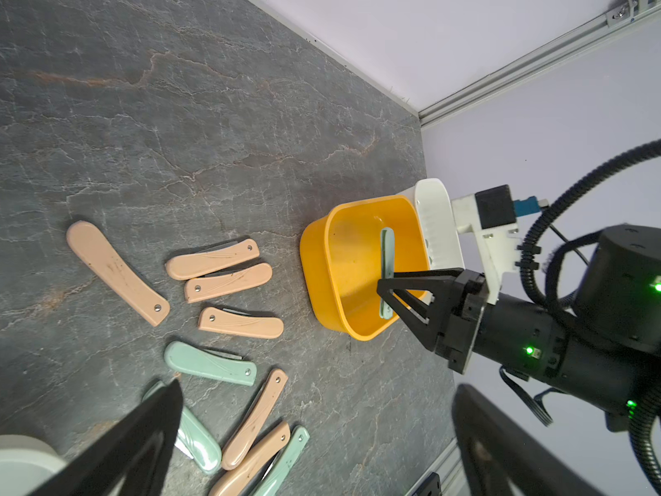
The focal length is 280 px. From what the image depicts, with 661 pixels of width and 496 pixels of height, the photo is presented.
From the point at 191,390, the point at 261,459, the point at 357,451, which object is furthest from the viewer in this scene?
the point at 357,451

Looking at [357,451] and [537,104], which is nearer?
[357,451]

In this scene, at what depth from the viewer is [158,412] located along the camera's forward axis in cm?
7.9

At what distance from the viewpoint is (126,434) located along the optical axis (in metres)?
0.067

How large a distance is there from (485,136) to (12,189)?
2.697 ft

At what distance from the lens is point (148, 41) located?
0.875ft

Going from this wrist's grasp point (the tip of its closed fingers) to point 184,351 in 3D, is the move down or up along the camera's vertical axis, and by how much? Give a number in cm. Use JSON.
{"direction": "down", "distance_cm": 4.0}

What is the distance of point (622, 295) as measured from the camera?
18.0 centimetres

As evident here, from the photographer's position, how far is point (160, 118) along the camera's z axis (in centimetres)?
26.6

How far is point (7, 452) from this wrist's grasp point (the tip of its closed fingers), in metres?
0.171

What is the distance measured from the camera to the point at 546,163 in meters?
0.632

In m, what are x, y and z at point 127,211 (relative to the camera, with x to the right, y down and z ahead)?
(-0.183, -0.031, 0.235)

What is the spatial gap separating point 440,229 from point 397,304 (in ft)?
1.275

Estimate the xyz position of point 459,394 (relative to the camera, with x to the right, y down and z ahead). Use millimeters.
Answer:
(42, 45, 97)

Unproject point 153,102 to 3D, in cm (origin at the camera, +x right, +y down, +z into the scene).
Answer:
(-17.8, -13.7, 26.3)

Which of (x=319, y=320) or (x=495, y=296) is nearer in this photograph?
(x=495, y=296)

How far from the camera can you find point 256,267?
0.314 meters

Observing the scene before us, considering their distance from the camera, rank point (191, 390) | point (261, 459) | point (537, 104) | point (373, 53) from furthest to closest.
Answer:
point (537, 104), point (373, 53), point (261, 459), point (191, 390)

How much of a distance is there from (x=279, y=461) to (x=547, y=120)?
77.1cm

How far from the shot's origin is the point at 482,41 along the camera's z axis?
1.894 ft

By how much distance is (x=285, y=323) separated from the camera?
13.57 inches

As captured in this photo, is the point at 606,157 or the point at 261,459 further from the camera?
the point at 606,157

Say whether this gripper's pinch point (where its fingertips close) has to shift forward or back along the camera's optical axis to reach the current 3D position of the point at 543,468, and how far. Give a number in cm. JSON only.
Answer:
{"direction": "back", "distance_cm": 2.9}

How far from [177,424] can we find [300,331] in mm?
274

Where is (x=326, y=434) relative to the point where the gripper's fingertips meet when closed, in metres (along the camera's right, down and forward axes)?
(0.000, 0.179, 0.273)

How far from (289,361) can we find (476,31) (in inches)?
25.47

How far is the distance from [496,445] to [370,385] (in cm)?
40.2
